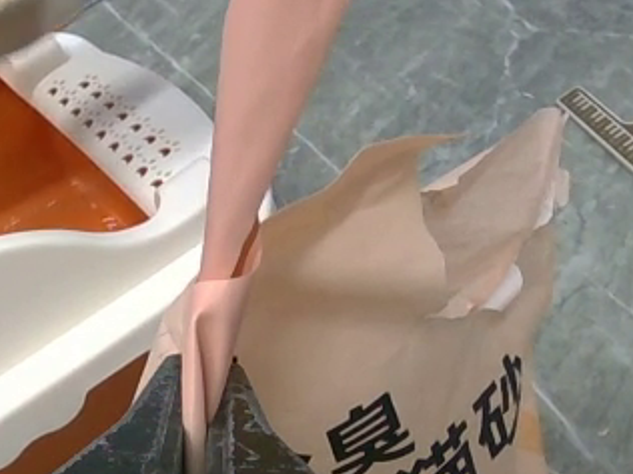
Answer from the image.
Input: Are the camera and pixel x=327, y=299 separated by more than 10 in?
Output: No
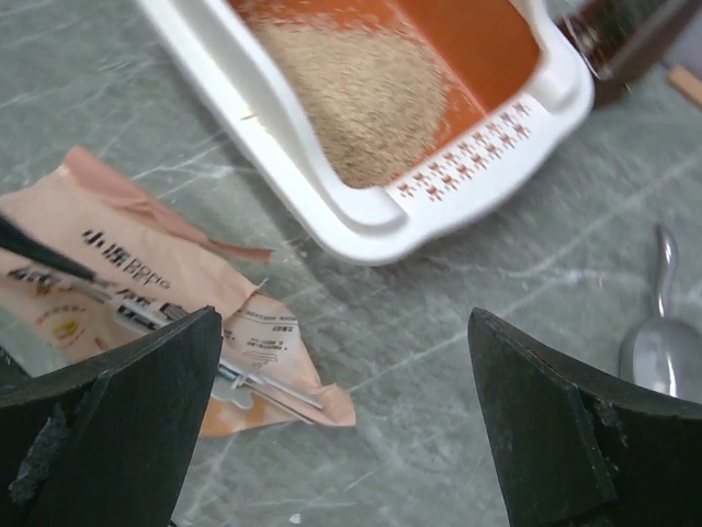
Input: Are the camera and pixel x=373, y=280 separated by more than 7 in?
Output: Yes
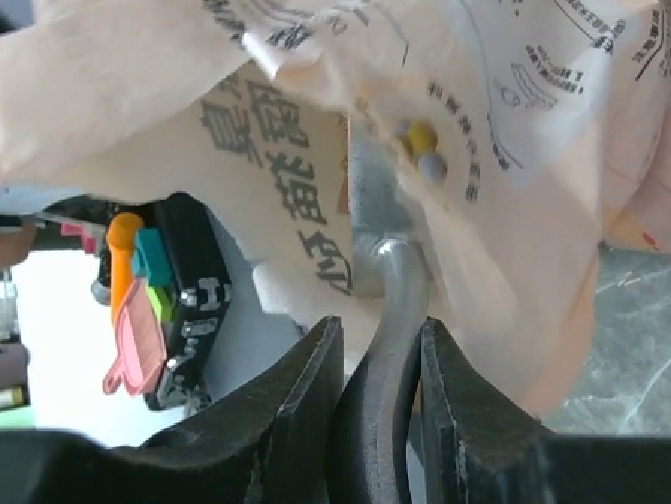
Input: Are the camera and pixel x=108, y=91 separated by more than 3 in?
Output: Yes
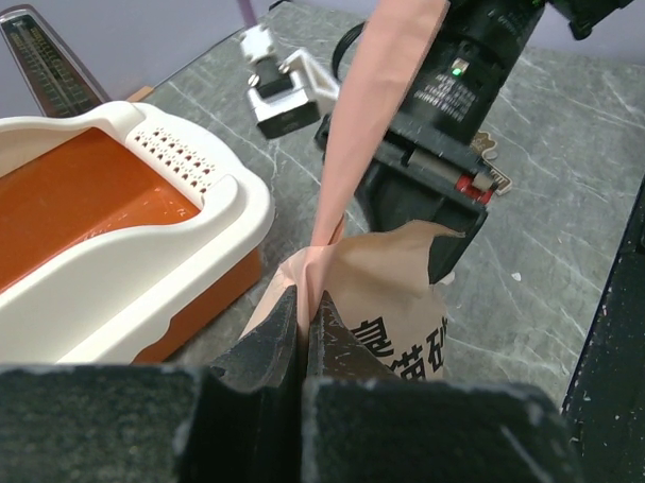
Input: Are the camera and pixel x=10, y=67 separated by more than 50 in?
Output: No
